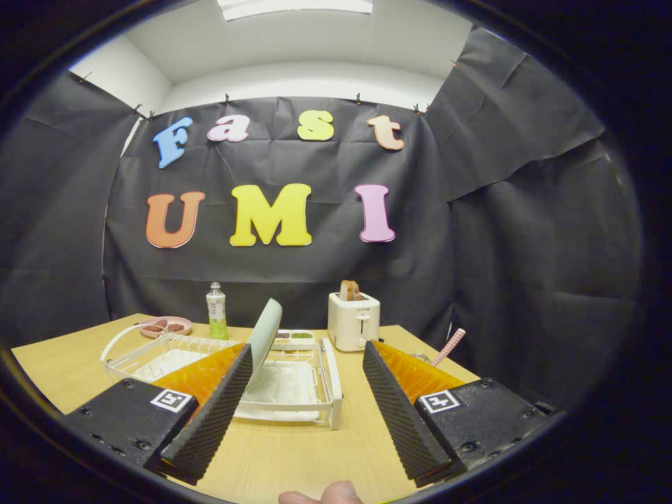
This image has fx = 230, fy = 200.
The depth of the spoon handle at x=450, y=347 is 298 millimetres.
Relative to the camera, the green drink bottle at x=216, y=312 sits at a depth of 599 millimetres.
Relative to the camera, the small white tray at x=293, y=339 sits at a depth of 661 millimetres.
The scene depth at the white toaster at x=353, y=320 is 580 millimetres.
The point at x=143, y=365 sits 299 millimetres from the camera.
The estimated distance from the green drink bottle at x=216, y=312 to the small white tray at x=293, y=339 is 263 millimetres.
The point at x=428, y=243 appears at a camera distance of 1052 millimetres.
